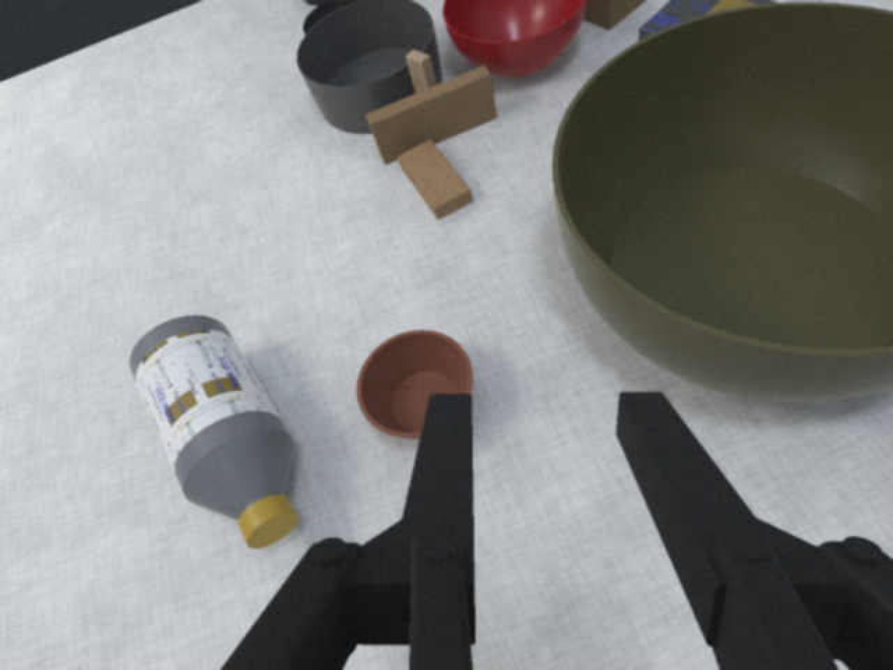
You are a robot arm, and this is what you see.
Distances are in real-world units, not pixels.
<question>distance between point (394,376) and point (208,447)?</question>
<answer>12.3cm</answer>
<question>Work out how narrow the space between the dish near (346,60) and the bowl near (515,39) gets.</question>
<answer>1.0cm</answer>
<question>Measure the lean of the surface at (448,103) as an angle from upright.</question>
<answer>0 degrees</answer>
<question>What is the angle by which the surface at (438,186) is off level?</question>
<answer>0 degrees</answer>
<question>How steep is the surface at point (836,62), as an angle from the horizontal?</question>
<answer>83 degrees</answer>
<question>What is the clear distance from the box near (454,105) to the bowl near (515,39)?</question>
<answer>0.9cm</answer>
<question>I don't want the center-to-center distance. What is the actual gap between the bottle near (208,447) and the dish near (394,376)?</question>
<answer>4.5cm</answer>
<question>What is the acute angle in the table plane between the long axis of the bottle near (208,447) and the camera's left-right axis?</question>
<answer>55 degrees</answer>
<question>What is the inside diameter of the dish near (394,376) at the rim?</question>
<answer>6.7cm</answer>
